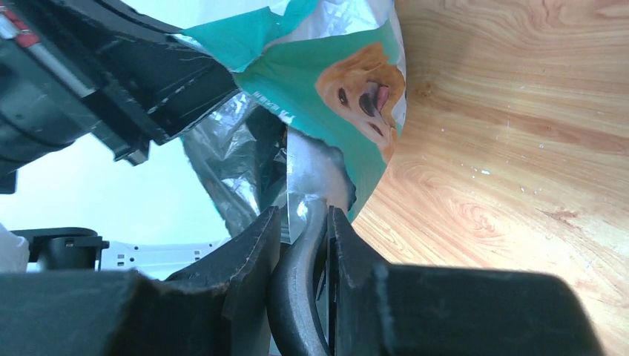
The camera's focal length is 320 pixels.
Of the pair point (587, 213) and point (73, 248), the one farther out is point (73, 248).
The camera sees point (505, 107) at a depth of 0.298 m.
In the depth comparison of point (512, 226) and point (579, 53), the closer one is point (579, 53).
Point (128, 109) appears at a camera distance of 0.177 m.
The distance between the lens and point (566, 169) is 0.255 m.
